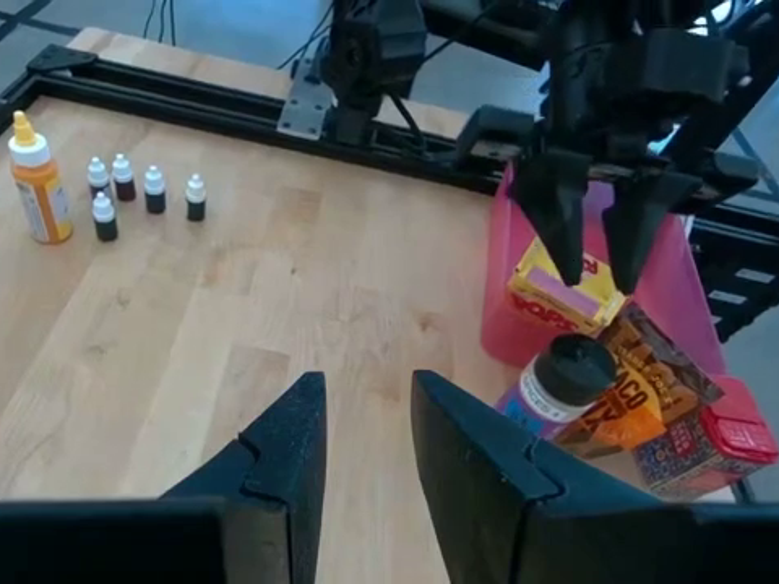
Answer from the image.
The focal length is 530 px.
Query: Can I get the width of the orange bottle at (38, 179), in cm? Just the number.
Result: 3.5
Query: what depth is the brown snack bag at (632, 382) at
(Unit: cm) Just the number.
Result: 36.2
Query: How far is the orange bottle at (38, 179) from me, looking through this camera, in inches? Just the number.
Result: 16.3
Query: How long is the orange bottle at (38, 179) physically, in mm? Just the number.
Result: 113
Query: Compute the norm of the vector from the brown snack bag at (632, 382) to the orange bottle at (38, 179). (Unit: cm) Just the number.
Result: 46.8
